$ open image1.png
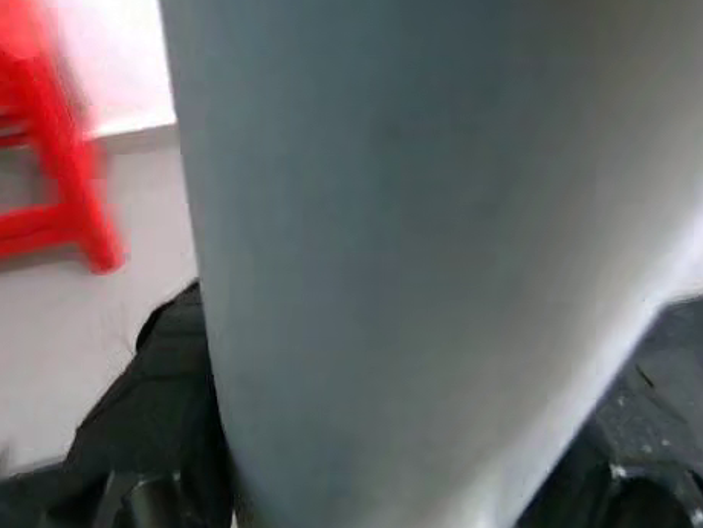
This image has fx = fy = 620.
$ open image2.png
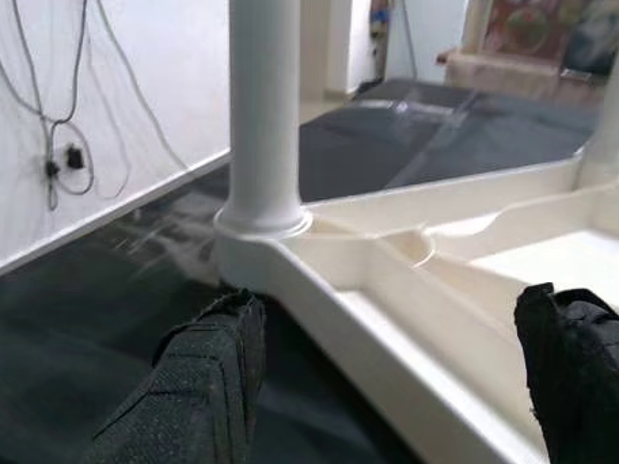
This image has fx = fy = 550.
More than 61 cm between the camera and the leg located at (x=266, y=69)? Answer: No
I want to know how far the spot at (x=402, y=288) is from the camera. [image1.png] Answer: Somewhere near 5.3 cm.
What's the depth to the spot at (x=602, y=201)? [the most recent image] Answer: Depth: 38.9 cm.
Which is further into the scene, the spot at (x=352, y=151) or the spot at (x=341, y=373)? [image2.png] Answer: The spot at (x=352, y=151) lies farther out.
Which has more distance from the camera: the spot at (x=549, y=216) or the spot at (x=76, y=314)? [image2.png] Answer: It would be the spot at (x=549, y=216).
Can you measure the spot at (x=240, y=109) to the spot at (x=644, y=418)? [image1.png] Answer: 5.1 cm
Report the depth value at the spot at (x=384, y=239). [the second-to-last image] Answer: 5.0 cm.
